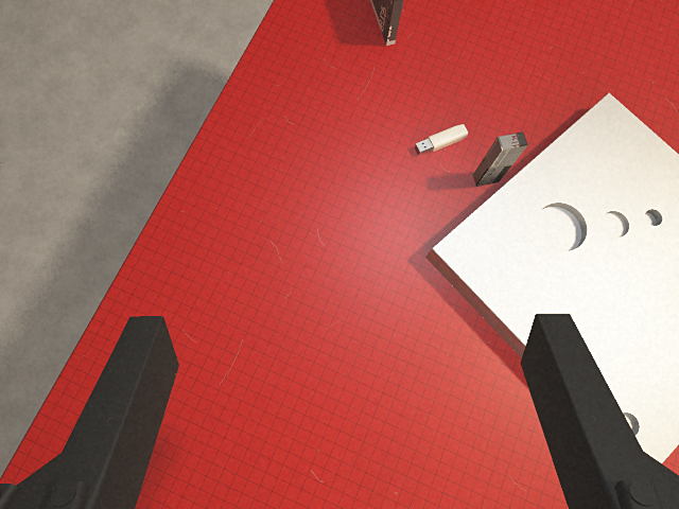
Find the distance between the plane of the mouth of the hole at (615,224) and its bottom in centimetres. 0.5 cm.
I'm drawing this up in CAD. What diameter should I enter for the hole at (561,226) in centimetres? 3.8 cm.
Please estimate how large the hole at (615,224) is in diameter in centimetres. 2.1 cm.
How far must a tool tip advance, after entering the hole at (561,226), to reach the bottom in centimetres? 0.9 cm.
